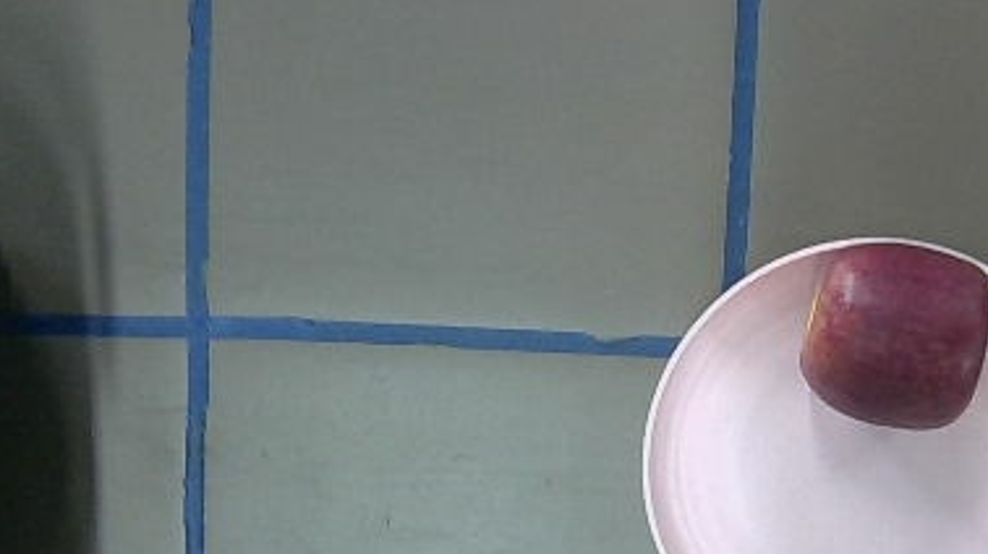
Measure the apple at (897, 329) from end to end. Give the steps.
Real span ≈ 7.1 cm
Opposite edges: (878, 424), (914, 247)
Apparent span = √((914 - 878)² + (424 - 247)²) = 181 px
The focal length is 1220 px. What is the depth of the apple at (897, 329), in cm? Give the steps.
Depth = focal length × real span / apparent span = 1220 × 7.1 / 181 = 47.9 cm
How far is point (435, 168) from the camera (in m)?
0.54
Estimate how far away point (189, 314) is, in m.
0.55
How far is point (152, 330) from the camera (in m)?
0.55
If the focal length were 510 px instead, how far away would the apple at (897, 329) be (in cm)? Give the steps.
Depth = focal length × real span / apparent span = 510 × 7.1 / 181 = 20.0 cm
